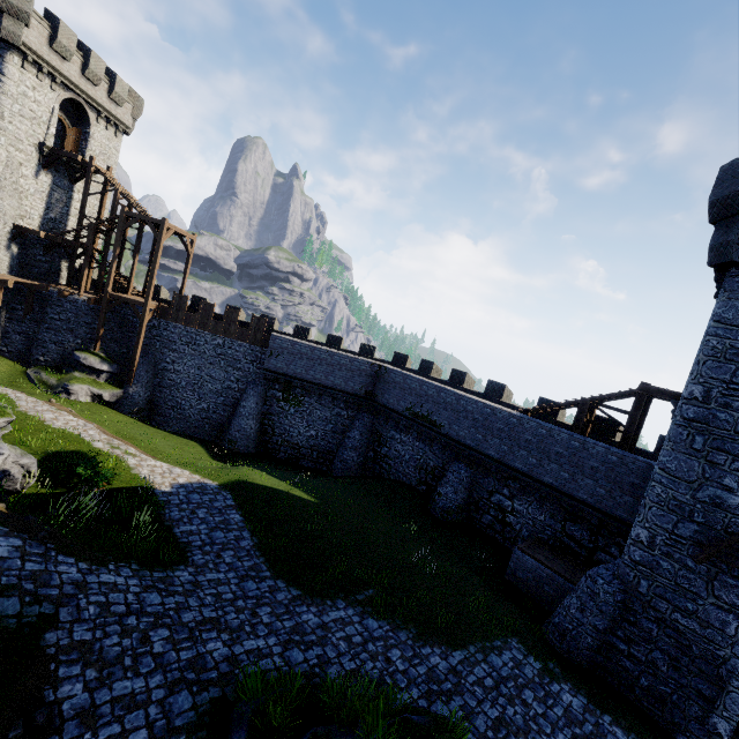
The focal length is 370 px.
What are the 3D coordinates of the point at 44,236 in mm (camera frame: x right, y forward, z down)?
(-23147, 26312, -9497)

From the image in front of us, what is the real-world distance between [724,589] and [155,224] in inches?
1353

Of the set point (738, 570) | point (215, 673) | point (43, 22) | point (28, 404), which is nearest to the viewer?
point (215, 673)

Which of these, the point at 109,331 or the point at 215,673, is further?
the point at 109,331

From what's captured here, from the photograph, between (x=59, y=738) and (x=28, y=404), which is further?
(x=28, y=404)

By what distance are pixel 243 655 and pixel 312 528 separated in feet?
21.7

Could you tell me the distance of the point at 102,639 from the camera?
7973 millimetres

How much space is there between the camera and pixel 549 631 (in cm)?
1320

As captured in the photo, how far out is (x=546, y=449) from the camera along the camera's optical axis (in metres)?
17.5

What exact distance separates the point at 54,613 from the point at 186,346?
857 inches

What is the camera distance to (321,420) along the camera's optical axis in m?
27.3

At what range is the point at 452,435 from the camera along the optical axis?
69.8 ft

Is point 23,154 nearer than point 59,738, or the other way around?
point 59,738

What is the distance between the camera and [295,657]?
937cm

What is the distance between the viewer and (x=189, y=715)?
731 centimetres

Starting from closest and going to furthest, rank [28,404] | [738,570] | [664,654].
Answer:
[738,570], [664,654], [28,404]

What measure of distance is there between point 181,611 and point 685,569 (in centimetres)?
1458

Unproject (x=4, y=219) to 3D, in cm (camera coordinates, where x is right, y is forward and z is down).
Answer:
(-2411, 2438, -986)

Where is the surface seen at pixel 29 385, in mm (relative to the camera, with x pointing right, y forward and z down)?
(-22505, 24453, 1032)

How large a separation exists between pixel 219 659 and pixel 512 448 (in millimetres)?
14967

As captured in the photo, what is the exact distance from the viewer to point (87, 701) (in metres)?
6.97

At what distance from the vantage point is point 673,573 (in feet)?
37.6

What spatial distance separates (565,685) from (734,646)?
4.76m
